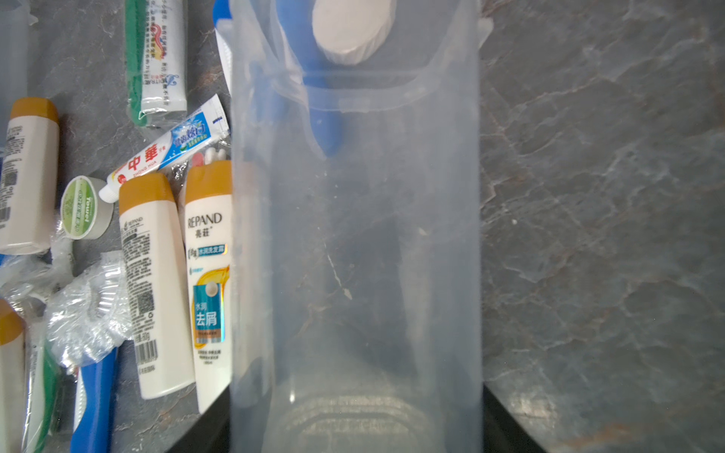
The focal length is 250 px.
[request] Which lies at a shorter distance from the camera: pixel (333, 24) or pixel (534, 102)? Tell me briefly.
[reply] Pixel (534, 102), it seems.
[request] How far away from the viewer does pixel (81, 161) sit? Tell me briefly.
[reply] Maybe 213 millimeters.
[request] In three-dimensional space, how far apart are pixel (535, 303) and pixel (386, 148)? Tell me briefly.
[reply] It's about 92 millimeters.
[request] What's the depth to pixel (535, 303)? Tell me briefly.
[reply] Approximately 105 millimeters.
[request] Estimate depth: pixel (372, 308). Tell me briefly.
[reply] The depth is 126 millimeters.
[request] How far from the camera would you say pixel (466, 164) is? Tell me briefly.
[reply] Roughly 117 millimeters from the viewpoint.
